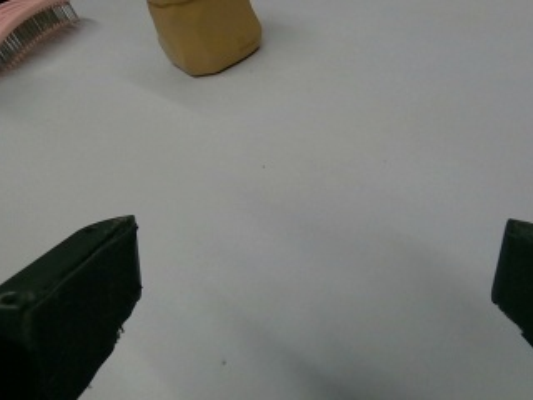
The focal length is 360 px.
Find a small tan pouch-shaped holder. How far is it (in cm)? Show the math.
Pixel: (210, 29)
Edges: (159, 38), (260, 38)
Size in pixels = 260 − 159 = 101 px
Physical size ≈ 8.1 cm
Depth = focal length × physical size ÷ size in pixels = 360 × 8.1 ÷ 101 = 28.9 cm
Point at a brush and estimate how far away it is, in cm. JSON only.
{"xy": [4, 32], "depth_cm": 33.9}
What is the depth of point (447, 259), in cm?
15.8
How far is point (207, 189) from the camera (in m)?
0.211
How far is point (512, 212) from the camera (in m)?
0.168
